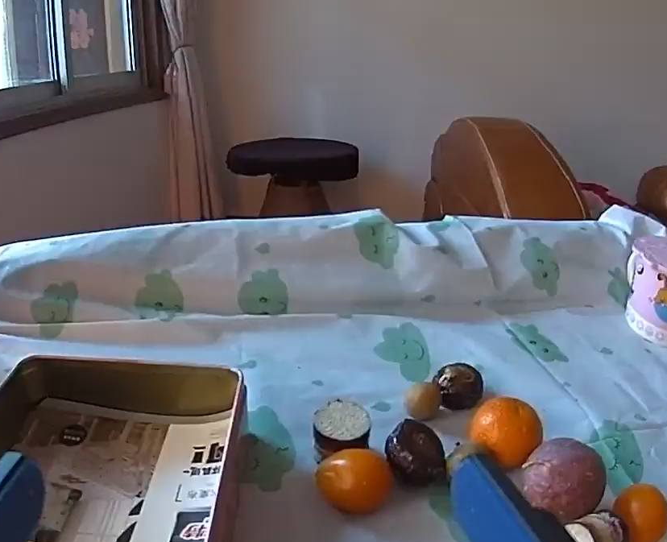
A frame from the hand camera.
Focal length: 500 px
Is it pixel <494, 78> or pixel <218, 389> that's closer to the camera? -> Between pixel <218, 389> and pixel <494, 78>, the nearer to the camera turns out to be pixel <218, 389>.
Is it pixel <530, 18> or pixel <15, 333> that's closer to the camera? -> Between pixel <15, 333> and pixel <530, 18>, the nearer to the camera turns out to be pixel <15, 333>.
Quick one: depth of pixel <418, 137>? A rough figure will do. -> In this image, the depth of pixel <418, 137> is roughly 2.5 m.
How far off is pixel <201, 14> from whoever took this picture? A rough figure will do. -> From where the picture was taken, pixel <201, 14> is about 2.3 m away.
